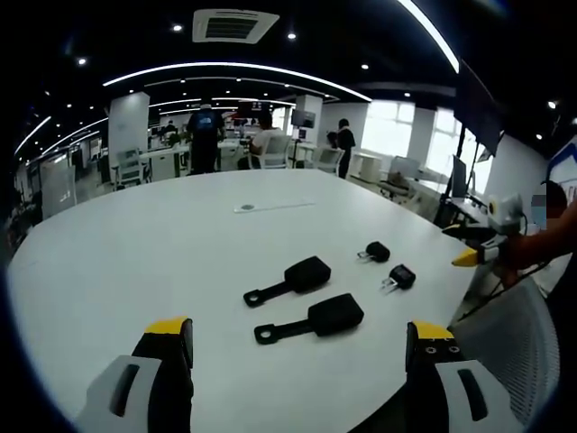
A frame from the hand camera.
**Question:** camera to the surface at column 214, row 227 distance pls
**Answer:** The camera is 47.0 cm from the surface at column 214, row 227.

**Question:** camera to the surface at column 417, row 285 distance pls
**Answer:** The camera is 35.4 cm from the surface at column 417, row 285.

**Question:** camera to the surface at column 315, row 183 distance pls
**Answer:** The camera is 98.3 cm from the surface at column 315, row 183.

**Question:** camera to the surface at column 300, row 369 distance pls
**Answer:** The camera is 19.6 cm from the surface at column 300, row 369.

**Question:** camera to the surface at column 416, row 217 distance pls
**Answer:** The camera is 74.4 cm from the surface at column 416, row 217.

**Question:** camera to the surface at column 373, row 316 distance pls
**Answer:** The camera is 28.1 cm from the surface at column 373, row 316.

